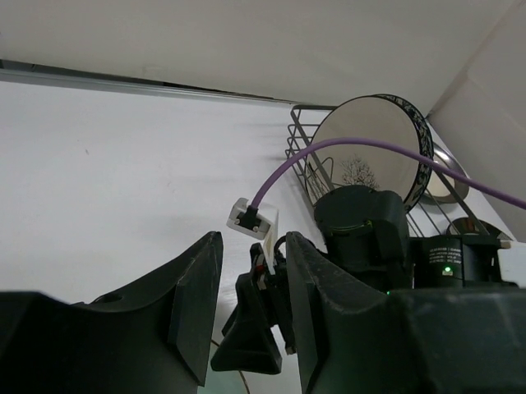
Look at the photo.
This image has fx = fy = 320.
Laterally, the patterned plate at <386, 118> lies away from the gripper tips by 181 mm right.
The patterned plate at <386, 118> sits 460 mm from the camera.
